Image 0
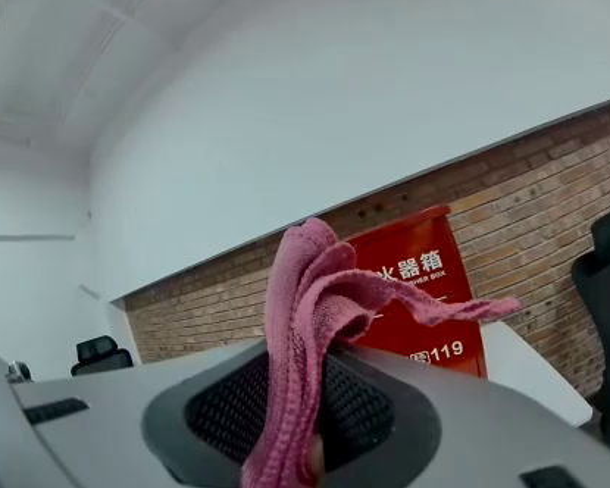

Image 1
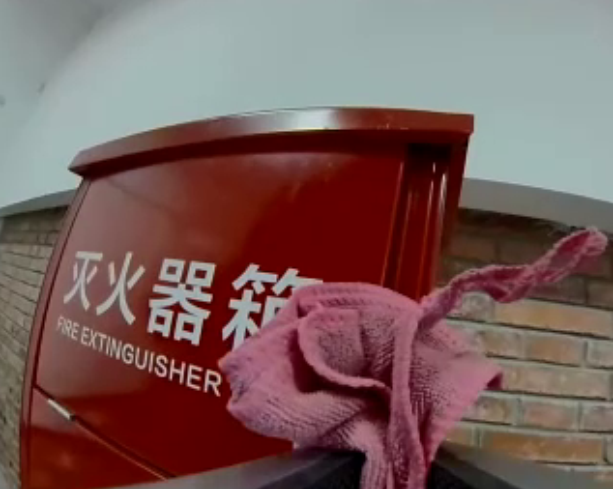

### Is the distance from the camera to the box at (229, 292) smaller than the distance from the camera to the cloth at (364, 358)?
No.

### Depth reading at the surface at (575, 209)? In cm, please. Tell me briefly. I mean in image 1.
Around 35.2 centimeters.

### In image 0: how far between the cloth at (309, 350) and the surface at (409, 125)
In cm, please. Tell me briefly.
90.5 centimeters

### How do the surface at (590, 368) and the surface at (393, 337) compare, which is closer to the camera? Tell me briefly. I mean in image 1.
The surface at (393, 337) is in front.

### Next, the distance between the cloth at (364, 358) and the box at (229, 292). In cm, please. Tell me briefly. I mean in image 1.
I get 8.3 centimeters.

